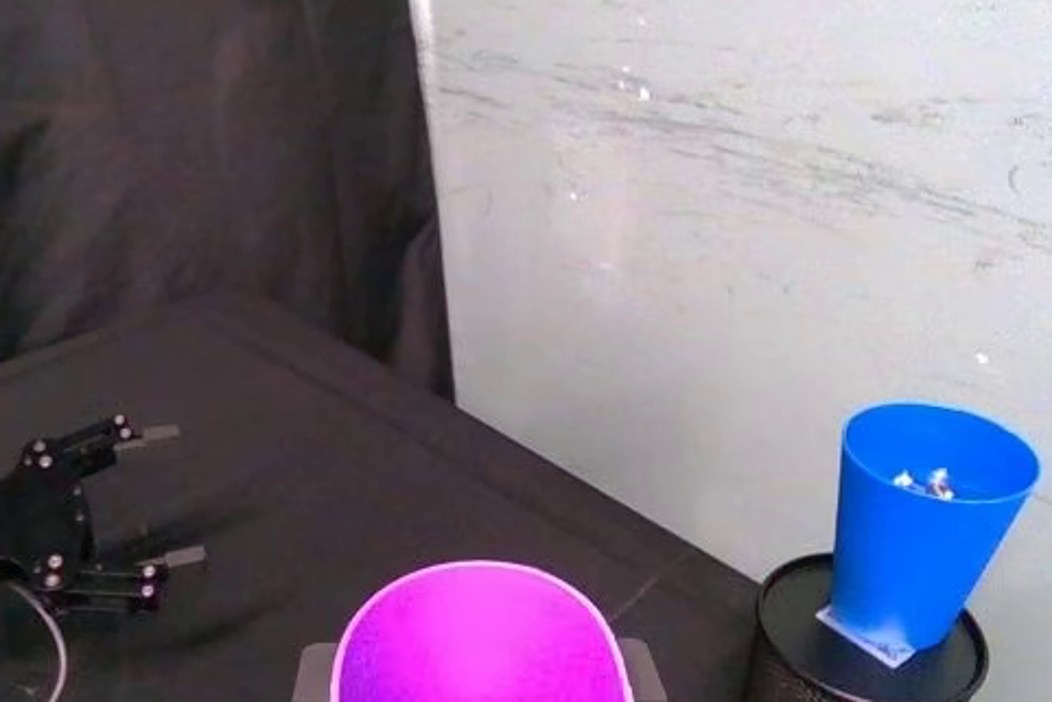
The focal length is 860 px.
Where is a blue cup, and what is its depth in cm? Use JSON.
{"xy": [930, 510], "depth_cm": 28.8}
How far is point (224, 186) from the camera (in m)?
0.866
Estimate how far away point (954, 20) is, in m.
0.537
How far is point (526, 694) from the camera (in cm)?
16.6
